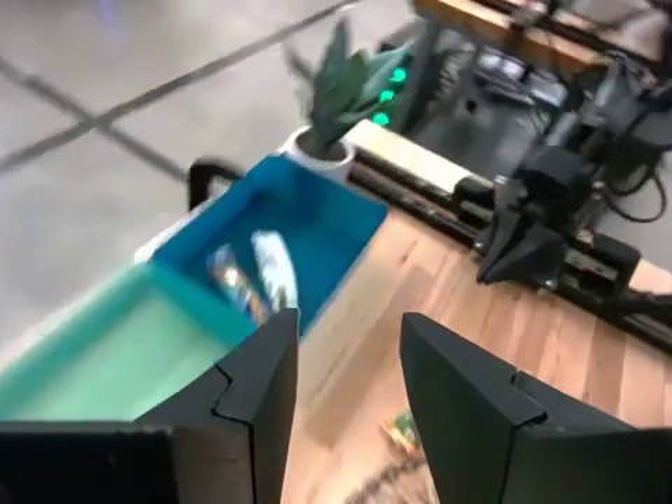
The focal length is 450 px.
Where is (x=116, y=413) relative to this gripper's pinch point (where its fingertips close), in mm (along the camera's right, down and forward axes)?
(-215, 135, 312)

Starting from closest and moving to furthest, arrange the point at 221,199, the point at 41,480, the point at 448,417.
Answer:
the point at 41,480
the point at 448,417
the point at 221,199

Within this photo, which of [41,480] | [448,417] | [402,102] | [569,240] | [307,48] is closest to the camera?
[41,480]

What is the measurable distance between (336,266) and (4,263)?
134.4cm

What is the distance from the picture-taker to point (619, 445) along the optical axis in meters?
0.043

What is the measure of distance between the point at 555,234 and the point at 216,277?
0.379 meters

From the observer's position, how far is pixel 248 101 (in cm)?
234.7

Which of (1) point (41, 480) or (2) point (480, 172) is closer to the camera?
(1) point (41, 480)

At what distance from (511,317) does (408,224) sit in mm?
202

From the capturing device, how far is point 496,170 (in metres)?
2.142

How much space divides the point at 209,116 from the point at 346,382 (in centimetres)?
197.2

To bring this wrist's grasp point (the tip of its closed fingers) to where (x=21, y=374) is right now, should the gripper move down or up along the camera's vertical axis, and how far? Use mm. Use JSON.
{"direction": "down", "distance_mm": 90}

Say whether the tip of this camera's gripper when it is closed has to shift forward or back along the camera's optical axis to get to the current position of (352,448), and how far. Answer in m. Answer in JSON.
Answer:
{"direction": "forward", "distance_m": 0.347}

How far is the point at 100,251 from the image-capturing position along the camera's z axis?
5.023 ft

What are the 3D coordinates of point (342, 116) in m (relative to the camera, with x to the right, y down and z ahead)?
(0.008, -0.175, 0.590)

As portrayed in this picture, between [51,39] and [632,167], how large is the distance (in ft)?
9.338

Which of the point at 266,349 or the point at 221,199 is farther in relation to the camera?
the point at 221,199

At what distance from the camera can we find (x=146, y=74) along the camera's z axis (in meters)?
2.328

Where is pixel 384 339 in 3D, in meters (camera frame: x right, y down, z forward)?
(0.058, 0.107, 0.556)

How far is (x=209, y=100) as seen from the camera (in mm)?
2284

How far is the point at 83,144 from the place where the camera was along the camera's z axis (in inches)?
73.82

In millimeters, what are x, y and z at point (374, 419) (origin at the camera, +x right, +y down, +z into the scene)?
(41, 179, 484)

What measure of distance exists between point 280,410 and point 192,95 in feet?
8.077

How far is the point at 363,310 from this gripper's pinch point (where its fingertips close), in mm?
473

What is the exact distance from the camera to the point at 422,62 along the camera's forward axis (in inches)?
73.76

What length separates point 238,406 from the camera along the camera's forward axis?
61mm

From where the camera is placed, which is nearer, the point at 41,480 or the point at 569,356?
the point at 41,480
